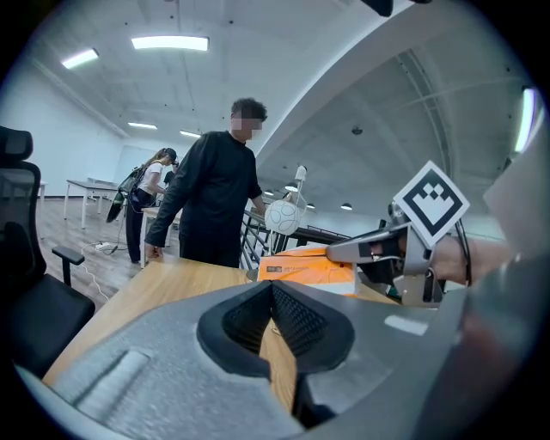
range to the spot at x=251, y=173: 92 cm.
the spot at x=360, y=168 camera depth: 373 cm.
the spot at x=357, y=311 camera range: 6 cm.
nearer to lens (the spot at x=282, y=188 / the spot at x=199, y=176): The spot at x=199, y=176.
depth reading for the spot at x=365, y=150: 294 cm.
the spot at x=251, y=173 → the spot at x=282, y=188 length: 560 cm.
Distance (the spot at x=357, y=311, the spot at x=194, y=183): 74 cm.
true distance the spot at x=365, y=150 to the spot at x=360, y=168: 89 cm.
